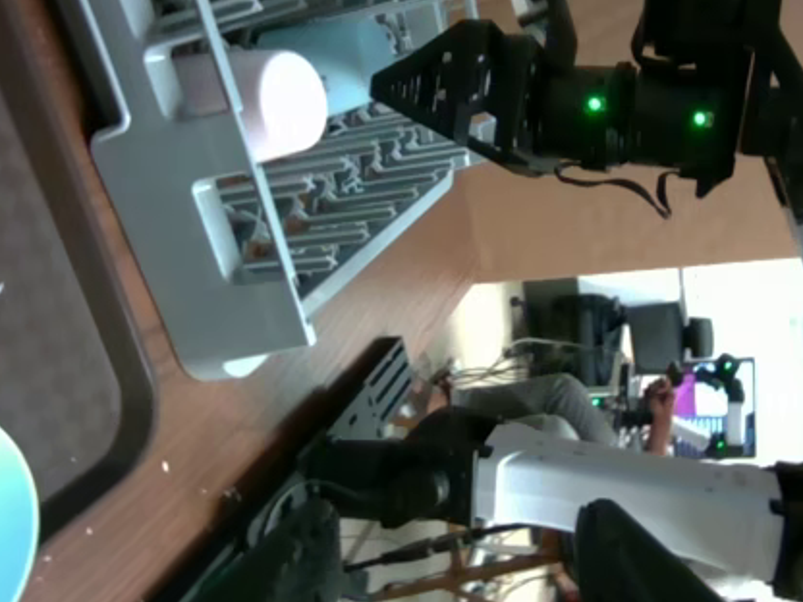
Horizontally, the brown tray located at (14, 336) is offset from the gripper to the left.
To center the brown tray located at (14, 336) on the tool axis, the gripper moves 21.6 centimeters left and 7.4 centimeters down.
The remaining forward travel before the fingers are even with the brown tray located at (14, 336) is 19.7 centimeters.
